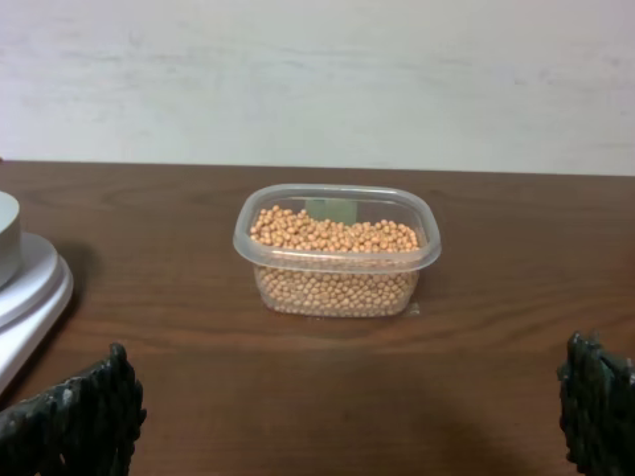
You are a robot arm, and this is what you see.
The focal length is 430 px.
As for point <341, 303> and point <248, 118>, the farther away is point <248, 118>.
Point <626, 192> sits fifty-seven centimetres from the camera.
Between point <574, 451> and point <502, 204>, the distance is forty-nine centimetres.
Of point <574, 451> and point <548, 291>, the one farther from the camera is point <548, 291>.
The z-distance from the camera to point <502, 204> is fifty-three centimetres.
Point <373, 396> has a depth from the camera of twenty-nine centimetres.
